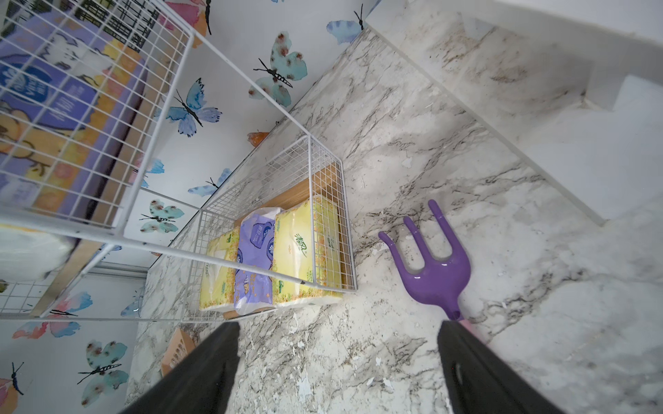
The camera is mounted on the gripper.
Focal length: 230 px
(1) Depth reading at the purple fork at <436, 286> (millimeters)? No need to be exact.
Solution: 233 millimeters.
(2) How far is the purple fork laterally from where the fingertips are (millimeters)? No need to be exact.
Solution: Right: 102 millimeters.
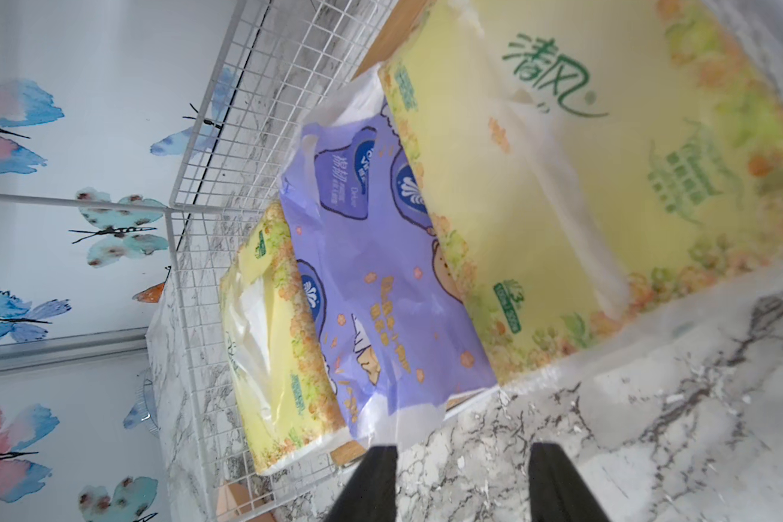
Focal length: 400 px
(3) Depth reading at the lavender tissue pack at <403, 354> (millimeters)? No need to be exact.
Solution: 129 millimeters.
(4) How far is the yellowish pack at <626, 184> laterally from where the fingertips are (millimeters)? No need to be exact.
Solution: Right: 41 millimeters.
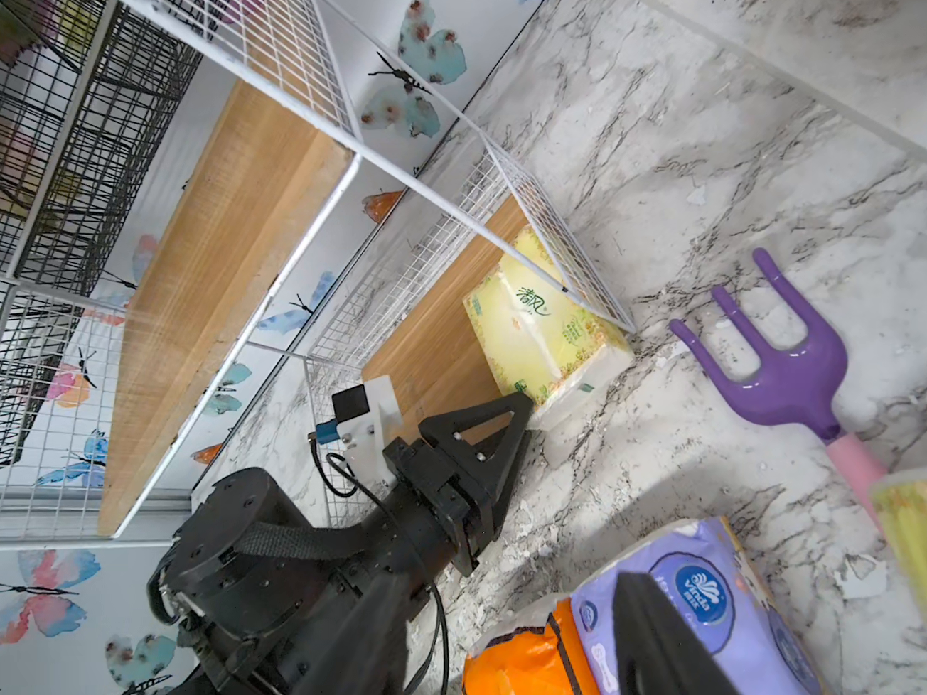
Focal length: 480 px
(5) Depth reading at the lavender tissue pack (millimeters)? No need to be exact.
Solution: 250 millimeters.
(6) How far is the lavender tissue pack laterally from where the fingertips are (millimeters)? No need to be exact.
Solution: Right: 100 millimeters.
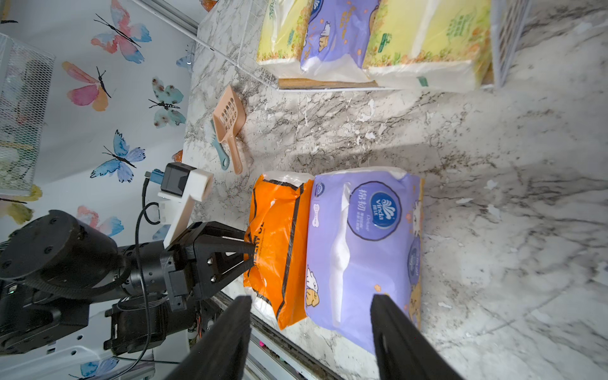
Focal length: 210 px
(7) Depth reading at the orange pack at <277, 231> (millimeters)? No need to be exact.
Solution: 222 millimeters.
(8) How far is the orange pack at <277, 231> laterally from where the fingertips are (millimeters)? No need to be exact.
Solution: Left: 31 millimeters.
